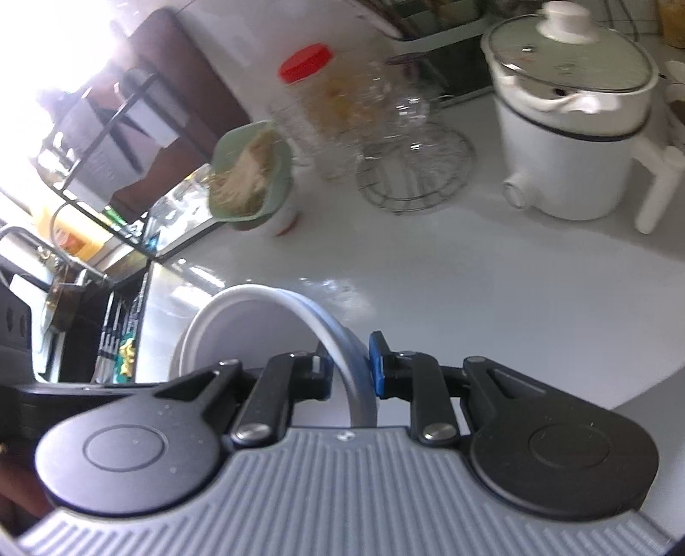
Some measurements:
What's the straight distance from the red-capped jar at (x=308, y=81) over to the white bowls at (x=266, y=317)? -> around 39.6 centimetres
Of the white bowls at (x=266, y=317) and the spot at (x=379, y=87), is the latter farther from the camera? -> yes
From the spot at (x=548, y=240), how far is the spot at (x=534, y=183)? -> around 6.6 centimetres
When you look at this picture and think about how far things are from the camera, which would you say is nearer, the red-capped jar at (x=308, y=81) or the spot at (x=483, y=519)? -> the spot at (x=483, y=519)
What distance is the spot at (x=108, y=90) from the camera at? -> around 32.8 centimetres
